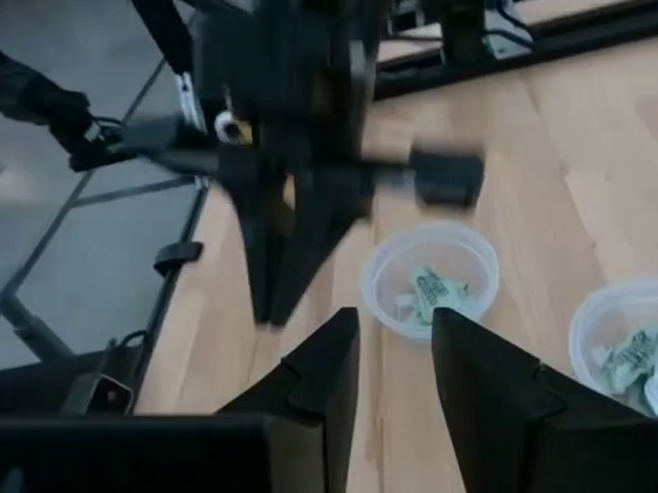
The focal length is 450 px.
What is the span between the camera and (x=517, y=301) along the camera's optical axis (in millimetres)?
355

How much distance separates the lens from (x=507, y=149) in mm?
472

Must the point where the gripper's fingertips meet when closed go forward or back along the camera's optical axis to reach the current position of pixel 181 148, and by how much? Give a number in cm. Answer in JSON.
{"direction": "forward", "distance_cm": 12.7}

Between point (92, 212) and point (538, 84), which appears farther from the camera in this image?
point (92, 212)

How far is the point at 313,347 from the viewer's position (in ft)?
0.27

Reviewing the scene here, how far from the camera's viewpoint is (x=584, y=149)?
17.22 inches

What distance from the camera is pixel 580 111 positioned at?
1.560 feet

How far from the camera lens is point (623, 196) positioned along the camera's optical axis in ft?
1.27

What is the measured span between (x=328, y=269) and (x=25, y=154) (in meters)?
3.31

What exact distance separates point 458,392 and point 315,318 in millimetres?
328

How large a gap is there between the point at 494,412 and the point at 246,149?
0.555ft

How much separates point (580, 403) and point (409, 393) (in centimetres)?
29.2

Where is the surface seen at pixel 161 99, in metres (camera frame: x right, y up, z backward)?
(-1.010, 0.890, -2.722)

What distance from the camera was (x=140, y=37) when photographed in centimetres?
349.1

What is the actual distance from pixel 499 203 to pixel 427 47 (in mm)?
337

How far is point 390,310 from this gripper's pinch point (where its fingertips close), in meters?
0.28

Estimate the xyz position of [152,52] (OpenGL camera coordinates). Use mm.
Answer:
(-1253, 1385, -3215)

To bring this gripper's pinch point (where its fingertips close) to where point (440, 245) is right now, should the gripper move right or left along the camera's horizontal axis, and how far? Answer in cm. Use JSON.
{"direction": "right", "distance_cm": 8.0}

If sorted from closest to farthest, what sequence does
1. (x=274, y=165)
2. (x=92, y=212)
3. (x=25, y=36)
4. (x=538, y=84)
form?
(x=274, y=165) < (x=538, y=84) < (x=92, y=212) < (x=25, y=36)

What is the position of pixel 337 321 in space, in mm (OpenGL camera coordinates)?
(2, -16, -96)

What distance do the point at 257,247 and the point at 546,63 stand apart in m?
0.51

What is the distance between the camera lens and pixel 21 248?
222.2 cm

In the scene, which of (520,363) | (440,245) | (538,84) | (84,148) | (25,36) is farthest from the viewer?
(25,36)

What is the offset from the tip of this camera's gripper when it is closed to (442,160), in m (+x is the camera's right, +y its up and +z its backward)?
(0.034, 0.057, -0.085)

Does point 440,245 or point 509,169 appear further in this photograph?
point 509,169

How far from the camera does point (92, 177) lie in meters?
2.50

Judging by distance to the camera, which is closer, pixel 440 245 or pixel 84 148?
pixel 440 245
